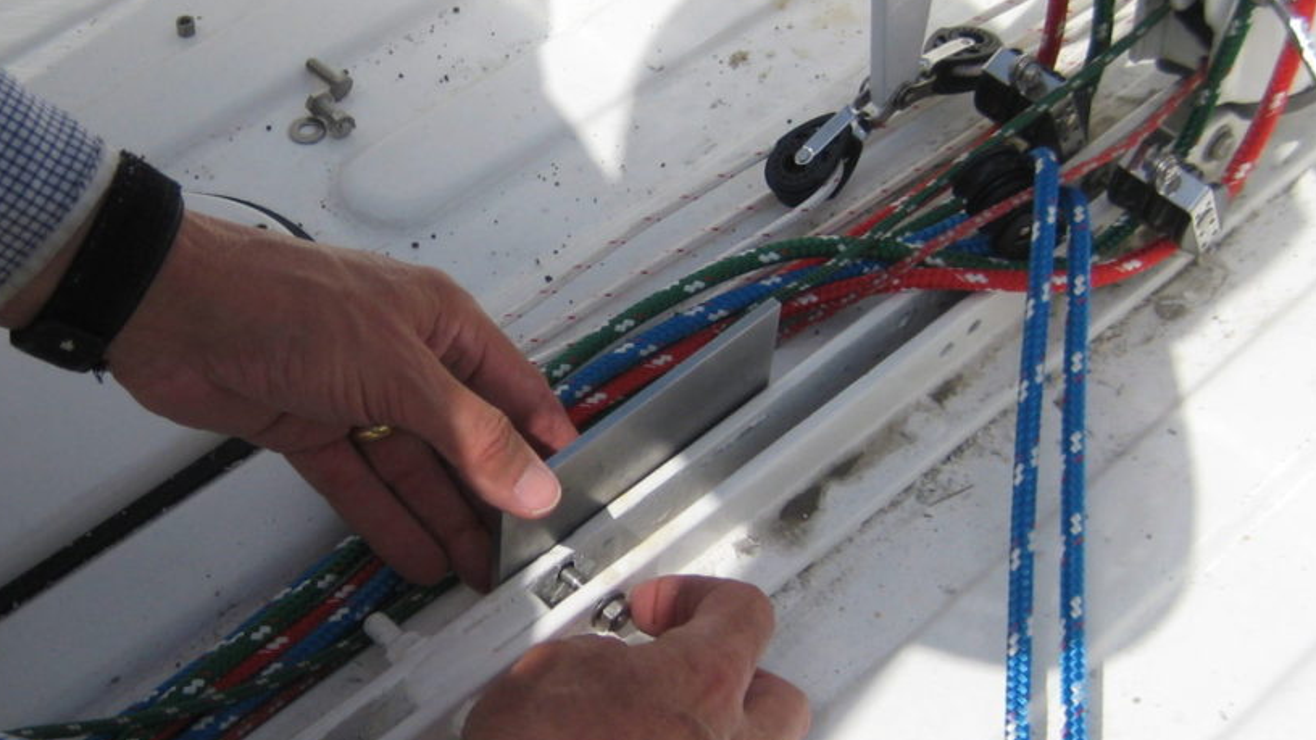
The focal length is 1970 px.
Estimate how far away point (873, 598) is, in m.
0.737
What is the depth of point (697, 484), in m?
0.754
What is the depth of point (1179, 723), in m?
0.686
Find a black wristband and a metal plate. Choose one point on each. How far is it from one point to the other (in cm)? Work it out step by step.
Black wristband: at (108, 271), depth ≈ 68.9 cm
Metal plate: at (644, 436), depth ≈ 72.8 cm
Gap across the image ≈ 20.1 cm
Depth gap = 72.8 − 68.9 = 3.9 cm
Distance = √(gap across the image² + depth gap²) = √(20.1² + 3.9²) = 20.5 cm
